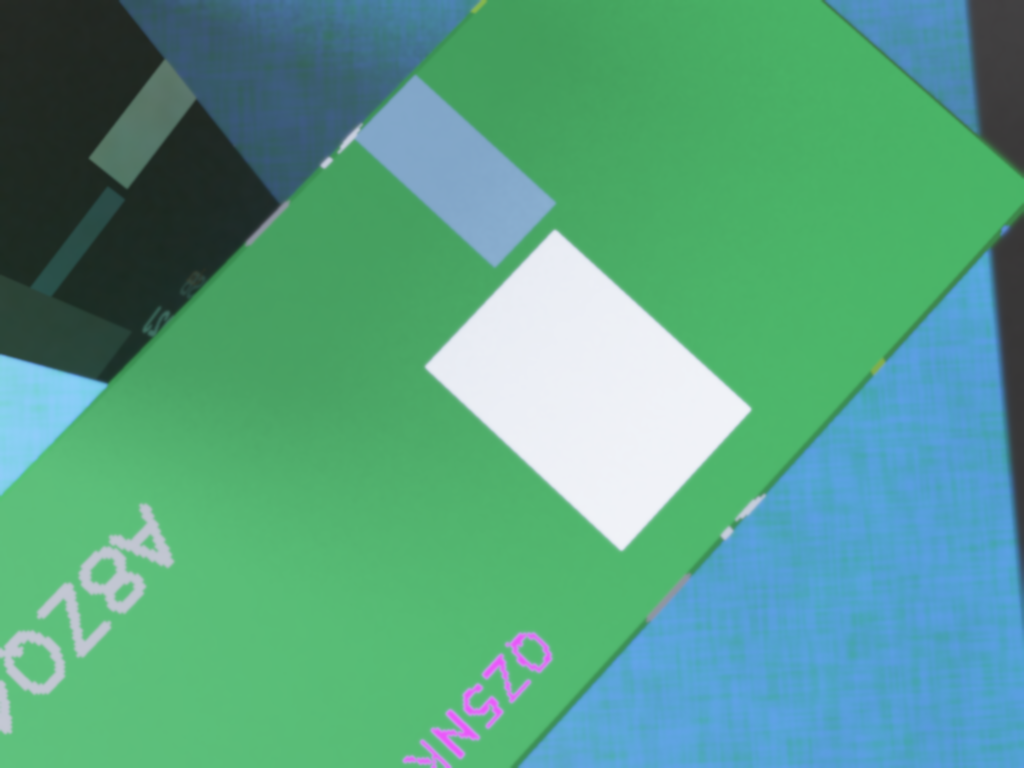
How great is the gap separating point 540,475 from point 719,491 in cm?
2.0

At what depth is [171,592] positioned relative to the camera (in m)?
0.13

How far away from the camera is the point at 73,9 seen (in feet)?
0.56

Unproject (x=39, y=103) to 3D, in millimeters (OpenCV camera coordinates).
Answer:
(-73, -43, 179)

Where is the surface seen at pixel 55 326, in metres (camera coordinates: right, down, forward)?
(-0.092, -0.012, 0.234)

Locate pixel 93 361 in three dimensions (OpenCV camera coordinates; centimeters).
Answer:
(-9.5, -0.5, 26.2)

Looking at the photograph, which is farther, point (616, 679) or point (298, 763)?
point (616, 679)

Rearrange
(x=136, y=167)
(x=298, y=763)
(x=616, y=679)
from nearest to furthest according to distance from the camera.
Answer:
(x=298, y=763) < (x=136, y=167) < (x=616, y=679)

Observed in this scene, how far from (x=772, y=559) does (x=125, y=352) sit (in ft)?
0.62

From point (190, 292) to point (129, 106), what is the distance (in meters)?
0.09

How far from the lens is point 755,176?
0.13 metres

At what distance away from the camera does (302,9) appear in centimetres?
35.6

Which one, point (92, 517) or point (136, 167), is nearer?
point (92, 517)

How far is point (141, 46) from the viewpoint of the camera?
19.5 centimetres

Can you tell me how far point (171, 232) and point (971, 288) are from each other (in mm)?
233

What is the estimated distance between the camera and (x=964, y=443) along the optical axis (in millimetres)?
344

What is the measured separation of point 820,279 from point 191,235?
0.18 metres

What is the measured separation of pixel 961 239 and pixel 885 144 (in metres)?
0.01

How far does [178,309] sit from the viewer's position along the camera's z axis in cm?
28.9

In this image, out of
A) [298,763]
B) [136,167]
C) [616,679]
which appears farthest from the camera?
[616,679]

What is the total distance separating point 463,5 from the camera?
1.170ft

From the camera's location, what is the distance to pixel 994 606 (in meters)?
0.34

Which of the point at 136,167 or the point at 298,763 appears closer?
the point at 298,763
